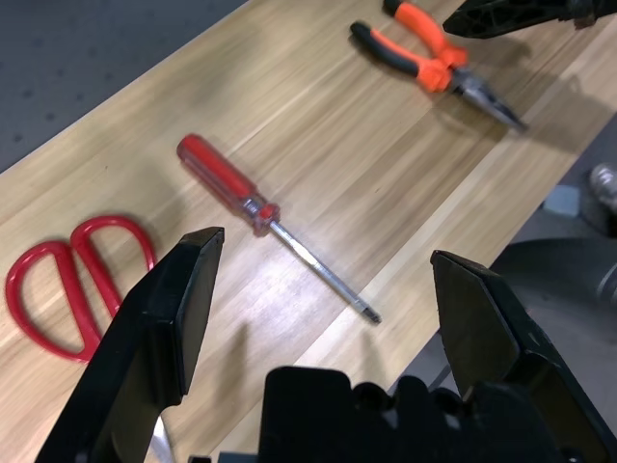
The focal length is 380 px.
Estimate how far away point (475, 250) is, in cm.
25.4
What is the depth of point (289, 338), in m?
0.239
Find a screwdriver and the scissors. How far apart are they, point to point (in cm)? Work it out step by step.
Screwdriver: at (238, 193), depth ~ 25.9 cm
Scissors: at (80, 241), depth ~ 25.5 cm
Difference across the image ~ 11.1 cm
Depth difference = 25.9 - 25.5 = 0.4 cm
Total distance = sqrt(difference across the image**2 + depth difference**2) = sqrt(11.1**2 + 0.4**2) = 11.1 cm
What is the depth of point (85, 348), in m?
0.236
